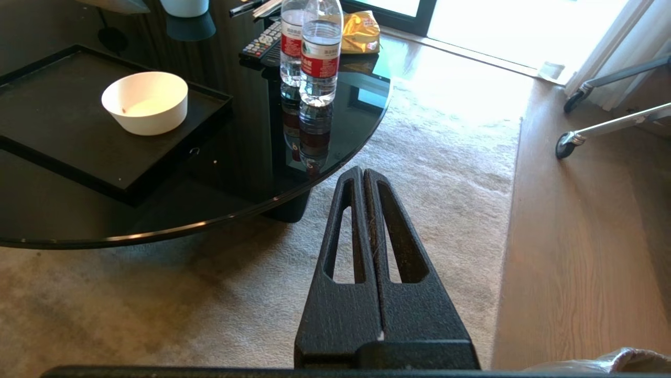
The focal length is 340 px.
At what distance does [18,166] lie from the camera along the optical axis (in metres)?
0.450

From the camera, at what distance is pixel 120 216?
414mm

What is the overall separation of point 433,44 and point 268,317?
5.428 ft

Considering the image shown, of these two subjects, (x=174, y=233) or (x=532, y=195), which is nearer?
(x=174, y=233)

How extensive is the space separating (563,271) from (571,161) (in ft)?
1.794

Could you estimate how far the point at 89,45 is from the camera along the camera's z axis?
0.676 metres

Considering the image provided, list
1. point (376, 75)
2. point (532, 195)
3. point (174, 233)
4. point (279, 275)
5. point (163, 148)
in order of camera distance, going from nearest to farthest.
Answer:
1. point (174, 233)
2. point (163, 148)
3. point (376, 75)
4. point (279, 275)
5. point (532, 195)

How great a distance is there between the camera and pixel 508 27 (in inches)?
68.62

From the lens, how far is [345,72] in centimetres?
71.2

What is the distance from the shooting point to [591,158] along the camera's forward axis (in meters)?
1.334

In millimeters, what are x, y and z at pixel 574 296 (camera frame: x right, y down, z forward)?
(652, 296, 915)

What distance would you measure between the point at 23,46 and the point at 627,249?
1628 mm

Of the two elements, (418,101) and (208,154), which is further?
(418,101)

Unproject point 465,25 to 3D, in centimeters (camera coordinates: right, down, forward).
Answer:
(70.1, -88.0, 182.4)

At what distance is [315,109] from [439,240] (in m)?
0.583

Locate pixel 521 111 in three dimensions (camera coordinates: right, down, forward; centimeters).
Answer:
(82.6, -34.2, 149.8)

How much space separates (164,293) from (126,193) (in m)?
0.449

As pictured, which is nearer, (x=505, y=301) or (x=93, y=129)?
(x=93, y=129)

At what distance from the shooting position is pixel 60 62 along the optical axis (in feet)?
2.031

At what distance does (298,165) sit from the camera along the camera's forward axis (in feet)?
1.676

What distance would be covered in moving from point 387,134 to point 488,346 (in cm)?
78.4

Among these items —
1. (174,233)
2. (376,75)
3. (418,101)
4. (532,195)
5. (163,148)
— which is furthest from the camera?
(418,101)

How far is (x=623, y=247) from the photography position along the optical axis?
1052mm
